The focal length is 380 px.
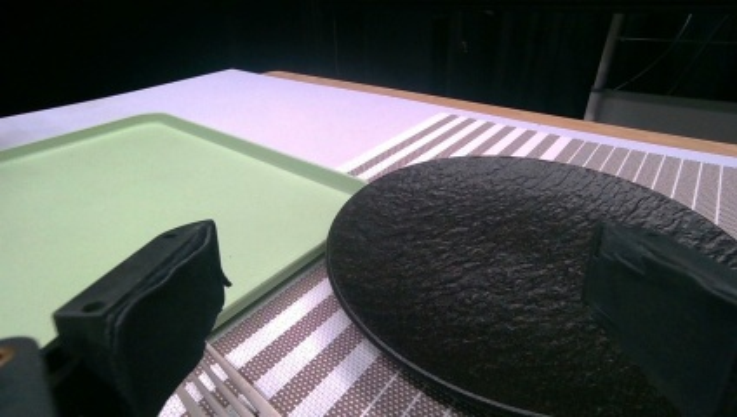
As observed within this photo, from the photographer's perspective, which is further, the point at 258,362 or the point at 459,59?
the point at 459,59

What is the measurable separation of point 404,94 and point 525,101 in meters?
1.43

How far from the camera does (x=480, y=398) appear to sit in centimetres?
12.6

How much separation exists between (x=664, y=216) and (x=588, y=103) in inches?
63.28

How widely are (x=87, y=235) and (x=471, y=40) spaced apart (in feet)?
5.76

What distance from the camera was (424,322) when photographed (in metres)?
0.17

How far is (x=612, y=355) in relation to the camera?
14.9cm

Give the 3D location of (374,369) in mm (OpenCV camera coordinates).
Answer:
(3, 70, 163)

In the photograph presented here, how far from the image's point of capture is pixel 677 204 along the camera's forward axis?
0.710 ft

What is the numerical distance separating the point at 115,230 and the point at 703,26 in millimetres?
1849

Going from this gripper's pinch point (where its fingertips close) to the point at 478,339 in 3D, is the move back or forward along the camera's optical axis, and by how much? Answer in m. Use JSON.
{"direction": "forward", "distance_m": 0.046}

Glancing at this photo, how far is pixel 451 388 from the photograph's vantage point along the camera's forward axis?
0.13 meters

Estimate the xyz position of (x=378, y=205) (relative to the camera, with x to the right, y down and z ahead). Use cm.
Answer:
(0.7, -0.1, 24.4)

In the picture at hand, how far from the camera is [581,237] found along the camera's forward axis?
0.22 metres

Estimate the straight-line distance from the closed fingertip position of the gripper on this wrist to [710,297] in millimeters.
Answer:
70

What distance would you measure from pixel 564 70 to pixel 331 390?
1.86 meters

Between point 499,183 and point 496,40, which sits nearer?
point 499,183

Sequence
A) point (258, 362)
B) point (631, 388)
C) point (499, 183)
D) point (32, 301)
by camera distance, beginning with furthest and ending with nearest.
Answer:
point (499, 183) → point (32, 301) → point (258, 362) → point (631, 388)

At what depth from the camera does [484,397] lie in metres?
0.13

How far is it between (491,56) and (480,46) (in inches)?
2.92

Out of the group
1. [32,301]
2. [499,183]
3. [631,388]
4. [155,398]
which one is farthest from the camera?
[499,183]

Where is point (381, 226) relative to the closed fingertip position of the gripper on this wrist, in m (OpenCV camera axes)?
(-0.001, 0.005, 0.116)

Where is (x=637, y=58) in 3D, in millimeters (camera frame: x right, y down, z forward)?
(1055, -588, 1469)

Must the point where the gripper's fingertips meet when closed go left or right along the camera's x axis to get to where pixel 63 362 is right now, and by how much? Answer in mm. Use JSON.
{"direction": "left", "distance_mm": 56}

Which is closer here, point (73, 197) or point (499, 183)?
point (499, 183)

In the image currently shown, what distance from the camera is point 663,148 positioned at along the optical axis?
34.1cm

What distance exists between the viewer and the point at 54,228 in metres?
0.27
